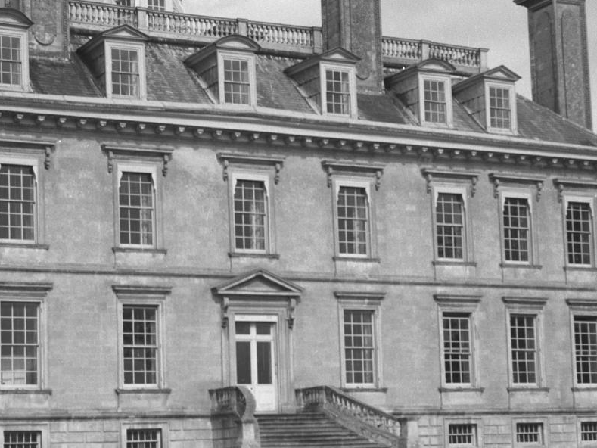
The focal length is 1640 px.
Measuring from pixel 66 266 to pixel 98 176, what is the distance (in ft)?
7.34

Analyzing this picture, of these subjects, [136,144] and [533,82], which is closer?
[136,144]

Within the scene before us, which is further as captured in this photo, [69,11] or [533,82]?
[533,82]

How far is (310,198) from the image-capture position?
40551mm

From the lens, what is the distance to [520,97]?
156 ft

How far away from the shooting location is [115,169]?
125ft

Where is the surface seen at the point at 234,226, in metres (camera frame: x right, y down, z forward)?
(-1.53, 0.06, 39.52)

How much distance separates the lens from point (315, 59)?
1642 inches

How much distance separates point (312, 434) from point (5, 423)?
6839 mm

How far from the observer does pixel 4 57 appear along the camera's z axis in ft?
123

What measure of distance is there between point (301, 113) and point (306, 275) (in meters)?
4.07

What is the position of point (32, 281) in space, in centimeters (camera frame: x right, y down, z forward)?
(-599, 129, 3680)

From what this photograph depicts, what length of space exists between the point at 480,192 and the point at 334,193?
448 cm

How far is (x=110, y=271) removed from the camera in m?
37.7

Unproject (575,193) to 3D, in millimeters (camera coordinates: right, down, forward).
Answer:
(7485, -835, 44646)

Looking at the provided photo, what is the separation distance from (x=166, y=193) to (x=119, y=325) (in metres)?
3.37

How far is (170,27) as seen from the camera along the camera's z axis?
4195 centimetres

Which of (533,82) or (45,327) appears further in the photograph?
(533,82)

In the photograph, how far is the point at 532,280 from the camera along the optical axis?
143 ft

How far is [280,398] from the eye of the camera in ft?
130

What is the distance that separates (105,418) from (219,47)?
9.53 meters
